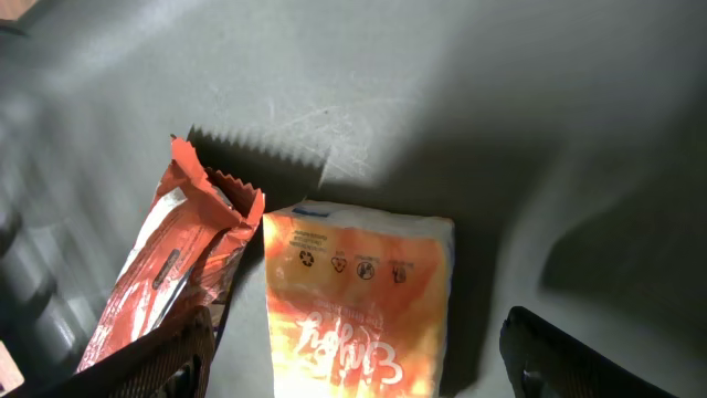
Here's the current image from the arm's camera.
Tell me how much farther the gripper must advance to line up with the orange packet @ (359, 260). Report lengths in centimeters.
0.6 centimeters

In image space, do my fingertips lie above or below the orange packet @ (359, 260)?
below

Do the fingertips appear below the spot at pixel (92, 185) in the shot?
yes

